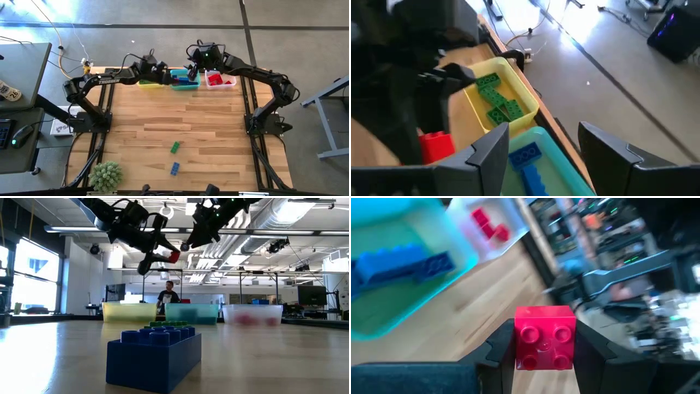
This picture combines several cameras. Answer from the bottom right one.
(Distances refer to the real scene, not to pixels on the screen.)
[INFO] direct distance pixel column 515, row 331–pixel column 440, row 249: 270 millimetres
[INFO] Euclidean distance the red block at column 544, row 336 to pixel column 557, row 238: 2665 millimetres
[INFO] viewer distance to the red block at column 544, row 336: 90 millimetres
